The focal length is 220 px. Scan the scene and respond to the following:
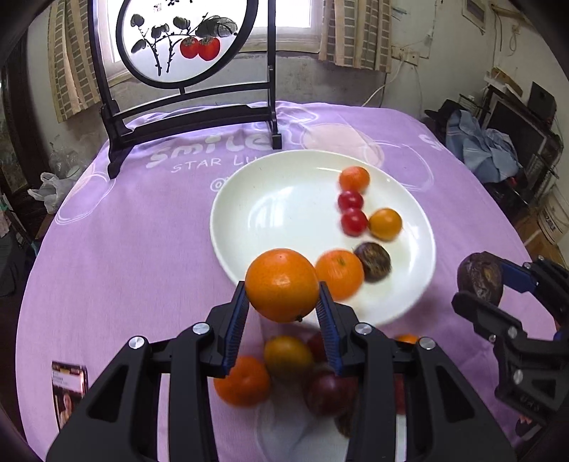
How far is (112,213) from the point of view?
0.260 metres

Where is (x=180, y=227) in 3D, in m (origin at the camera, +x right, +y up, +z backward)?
(-0.123, 0.008, -0.249)

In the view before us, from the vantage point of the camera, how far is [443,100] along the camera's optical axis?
86.3 centimetres

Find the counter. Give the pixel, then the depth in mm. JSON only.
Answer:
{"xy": [125, 230], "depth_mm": 242}

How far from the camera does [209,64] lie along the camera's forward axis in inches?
10.63

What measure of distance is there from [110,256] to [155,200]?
0.345 feet

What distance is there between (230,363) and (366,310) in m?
0.149

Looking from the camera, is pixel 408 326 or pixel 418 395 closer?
pixel 418 395

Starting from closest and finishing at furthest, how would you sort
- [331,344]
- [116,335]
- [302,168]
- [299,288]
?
[331,344], [299,288], [116,335], [302,168]

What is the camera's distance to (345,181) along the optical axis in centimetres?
27.1

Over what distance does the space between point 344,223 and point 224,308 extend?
173mm

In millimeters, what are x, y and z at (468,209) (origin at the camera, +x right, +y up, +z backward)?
(327, 43, -276)

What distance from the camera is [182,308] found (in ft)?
0.616

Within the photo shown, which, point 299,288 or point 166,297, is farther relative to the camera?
point 166,297

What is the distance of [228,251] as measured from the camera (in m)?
0.200

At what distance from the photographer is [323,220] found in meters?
0.256

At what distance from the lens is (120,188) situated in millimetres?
298

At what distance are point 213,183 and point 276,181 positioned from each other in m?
0.091
